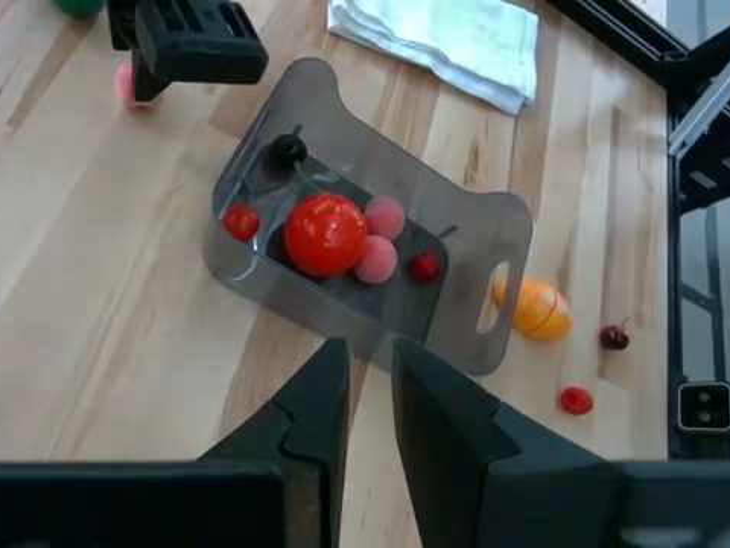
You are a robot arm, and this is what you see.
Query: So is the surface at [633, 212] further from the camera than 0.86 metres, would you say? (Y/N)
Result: N
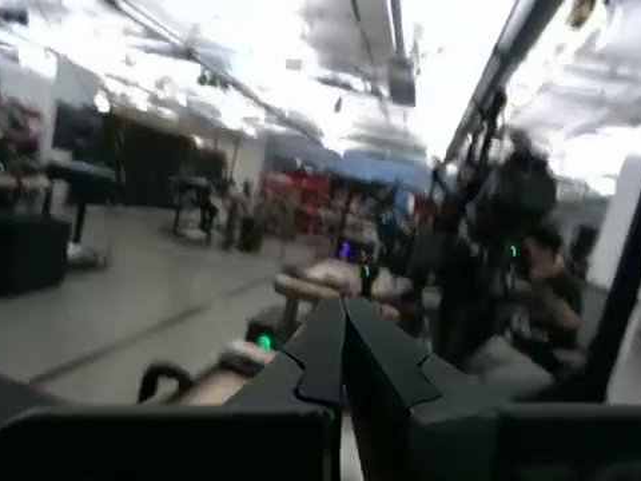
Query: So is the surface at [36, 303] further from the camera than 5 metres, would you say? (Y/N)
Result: N
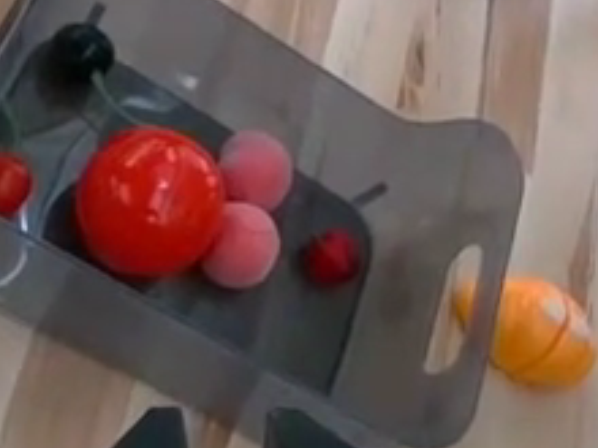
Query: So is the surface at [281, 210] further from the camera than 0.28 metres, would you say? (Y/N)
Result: Y
